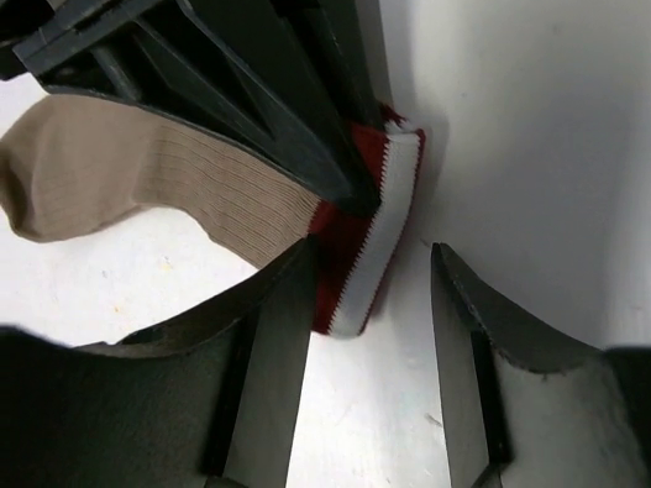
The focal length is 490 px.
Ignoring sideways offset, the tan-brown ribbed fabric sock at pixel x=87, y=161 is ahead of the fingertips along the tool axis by 99 millimeters.
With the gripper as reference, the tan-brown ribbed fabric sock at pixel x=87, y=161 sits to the left.
